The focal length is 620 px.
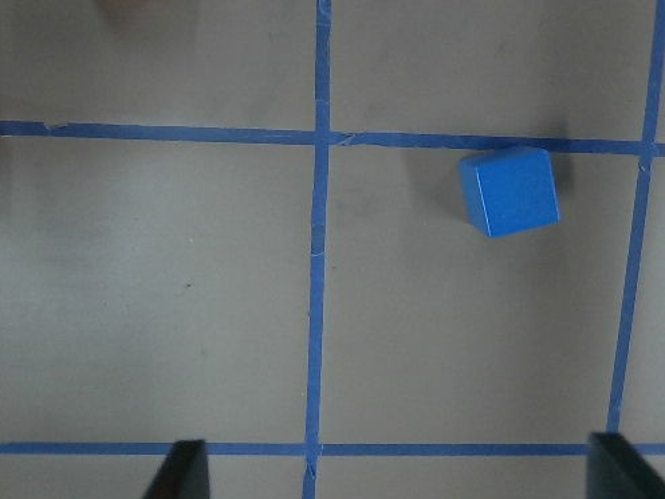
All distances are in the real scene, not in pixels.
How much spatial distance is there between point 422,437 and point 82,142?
33.4 centimetres

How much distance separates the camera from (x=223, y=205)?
446 mm

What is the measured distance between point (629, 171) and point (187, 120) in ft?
1.05

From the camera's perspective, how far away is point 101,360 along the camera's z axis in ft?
1.54

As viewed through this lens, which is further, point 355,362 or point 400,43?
point 355,362

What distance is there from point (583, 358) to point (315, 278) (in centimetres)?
21.8

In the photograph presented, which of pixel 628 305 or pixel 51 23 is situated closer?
pixel 51 23

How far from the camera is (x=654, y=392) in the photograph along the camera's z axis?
1.612 ft

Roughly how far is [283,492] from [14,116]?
34.2cm

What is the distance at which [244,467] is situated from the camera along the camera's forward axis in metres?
0.49

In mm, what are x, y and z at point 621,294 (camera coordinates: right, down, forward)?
(220, 34, 472)

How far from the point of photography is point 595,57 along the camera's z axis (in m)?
0.43

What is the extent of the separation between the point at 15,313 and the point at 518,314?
1.215ft

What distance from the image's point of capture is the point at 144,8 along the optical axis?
415mm

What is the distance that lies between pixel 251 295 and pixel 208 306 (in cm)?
3.2

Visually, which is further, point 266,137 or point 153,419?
point 153,419

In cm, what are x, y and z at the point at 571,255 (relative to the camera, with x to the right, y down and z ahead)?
(17.9, 0.5, 46.4)

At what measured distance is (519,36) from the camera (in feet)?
1.40

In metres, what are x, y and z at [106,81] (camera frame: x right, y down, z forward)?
(-0.154, -0.115, 0.424)

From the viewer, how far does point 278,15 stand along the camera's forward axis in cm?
41.9

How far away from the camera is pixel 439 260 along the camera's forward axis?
0.46 metres
